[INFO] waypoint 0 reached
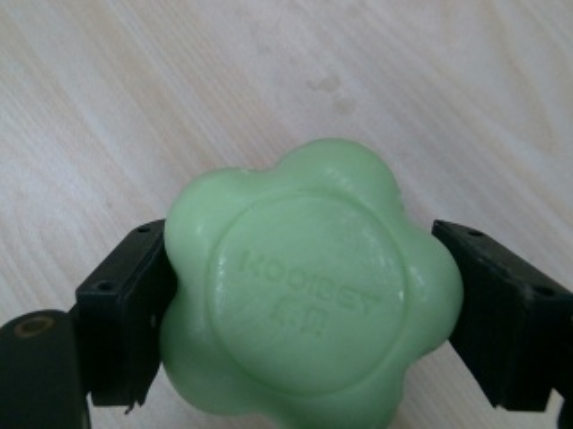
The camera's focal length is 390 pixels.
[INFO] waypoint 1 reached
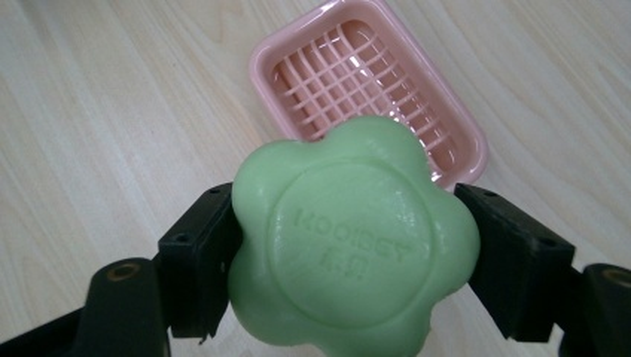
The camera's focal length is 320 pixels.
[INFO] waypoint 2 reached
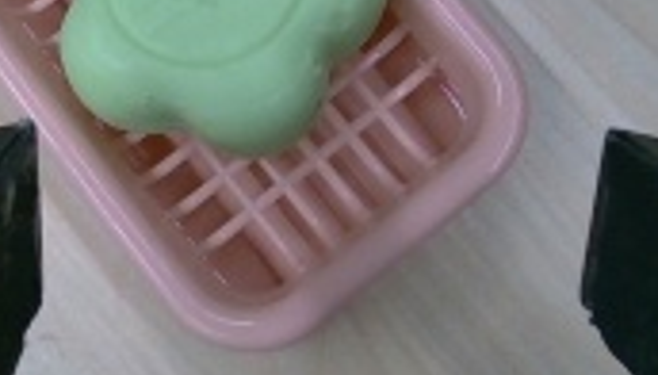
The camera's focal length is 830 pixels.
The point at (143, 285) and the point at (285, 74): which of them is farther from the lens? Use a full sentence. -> Of the point at (143, 285) and the point at (285, 74), the one sitting further away is the point at (143, 285).
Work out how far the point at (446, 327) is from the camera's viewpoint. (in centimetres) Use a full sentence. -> In camera coordinates, the point at (446, 327) has a depth of 19.5cm.
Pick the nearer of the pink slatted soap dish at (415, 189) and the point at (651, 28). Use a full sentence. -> Checking the pink slatted soap dish at (415, 189) against the point at (651, 28), the one with less depth is the pink slatted soap dish at (415, 189).
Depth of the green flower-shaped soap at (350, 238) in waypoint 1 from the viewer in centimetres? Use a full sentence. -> The distance between the lens and the green flower-shaped soap at (350, 238) in waypoint 1 is 6.9cm.
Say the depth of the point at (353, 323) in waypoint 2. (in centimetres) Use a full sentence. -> The estimated depth of the point at (353, 323) in waypoint 2 from the camera is 19.5cm.
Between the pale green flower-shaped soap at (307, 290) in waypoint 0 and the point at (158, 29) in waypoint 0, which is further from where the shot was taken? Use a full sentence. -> Of the two, the point at (158, 29) in waypoint 0 and the pale green flower-shaped soap at (307, 290) in waypoint 0, the farther is the point at (158, 29) in waypoint 0.
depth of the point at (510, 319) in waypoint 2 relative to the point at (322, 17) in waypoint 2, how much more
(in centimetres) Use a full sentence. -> From the camera, the point at (510, 319) in waypoint 2 is more distant than the point at (322, 17) in waypoint 2 by 4.5cm.
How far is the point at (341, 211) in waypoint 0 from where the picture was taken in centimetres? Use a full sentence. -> The distance from the camera to the point at (341, 211) in waypoint 0 is 7.0cm.
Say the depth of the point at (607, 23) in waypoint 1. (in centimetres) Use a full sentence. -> The point at (607, 23) in waypoint 1 is at a depth of 20.1cm.
